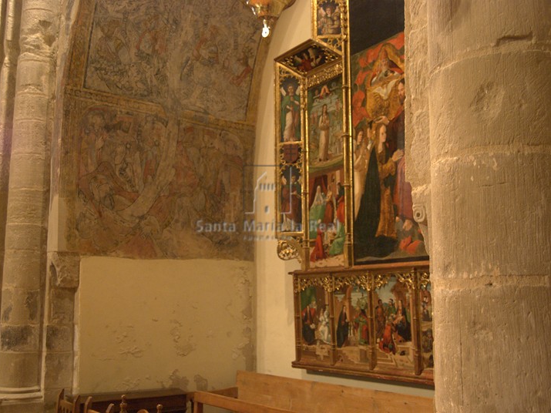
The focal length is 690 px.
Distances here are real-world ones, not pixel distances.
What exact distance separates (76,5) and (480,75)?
260 inches

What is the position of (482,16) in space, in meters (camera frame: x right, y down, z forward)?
(0.66, -0.61, 2.20)

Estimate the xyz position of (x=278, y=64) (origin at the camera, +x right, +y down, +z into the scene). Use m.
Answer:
(0.04, -1.64, 7.89)

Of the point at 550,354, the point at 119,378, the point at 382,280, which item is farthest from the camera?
the point at 119,378

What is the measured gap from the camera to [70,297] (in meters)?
7.75

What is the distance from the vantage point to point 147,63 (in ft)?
27.7

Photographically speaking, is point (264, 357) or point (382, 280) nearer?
point (382, 280)

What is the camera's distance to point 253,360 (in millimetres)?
8864

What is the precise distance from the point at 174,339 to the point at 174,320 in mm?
232

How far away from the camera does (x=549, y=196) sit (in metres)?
2.10

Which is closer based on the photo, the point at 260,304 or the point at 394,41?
the point at 394,41

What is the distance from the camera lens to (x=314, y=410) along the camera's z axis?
686 cm

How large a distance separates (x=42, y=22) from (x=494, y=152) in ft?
23.5

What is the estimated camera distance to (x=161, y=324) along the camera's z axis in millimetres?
8273

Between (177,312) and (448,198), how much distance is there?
21.5ft

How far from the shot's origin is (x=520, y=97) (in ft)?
7.05

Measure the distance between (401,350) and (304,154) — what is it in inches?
98.5

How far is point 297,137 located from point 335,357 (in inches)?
97.6

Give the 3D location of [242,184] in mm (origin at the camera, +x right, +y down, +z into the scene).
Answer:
(-441, -292, 9105)

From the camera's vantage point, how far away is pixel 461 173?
2195 mm

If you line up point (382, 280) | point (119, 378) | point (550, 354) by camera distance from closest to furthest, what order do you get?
point (550, 354), point (382, 280), point (119, 378)

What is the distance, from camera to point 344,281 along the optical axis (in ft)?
23.2

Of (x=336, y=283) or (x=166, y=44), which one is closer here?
(x=336, y=283)
